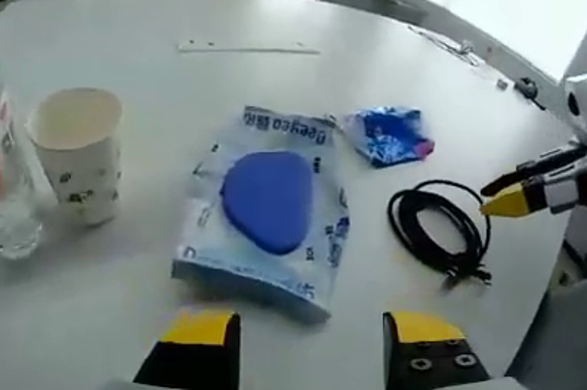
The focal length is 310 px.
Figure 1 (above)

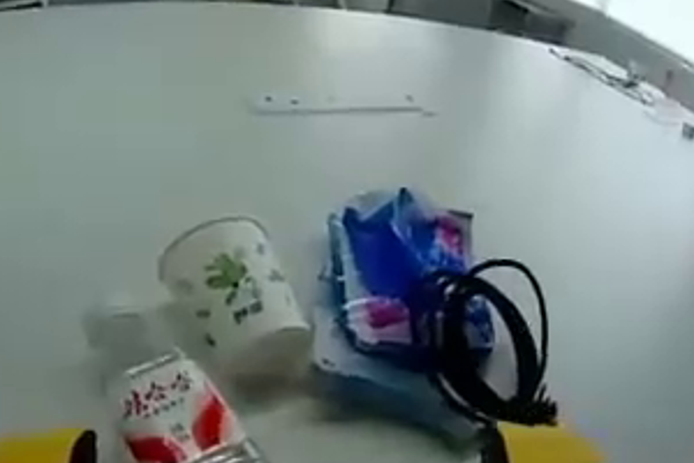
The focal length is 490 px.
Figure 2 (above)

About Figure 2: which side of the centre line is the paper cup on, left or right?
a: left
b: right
a
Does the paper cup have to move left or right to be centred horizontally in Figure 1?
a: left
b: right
b
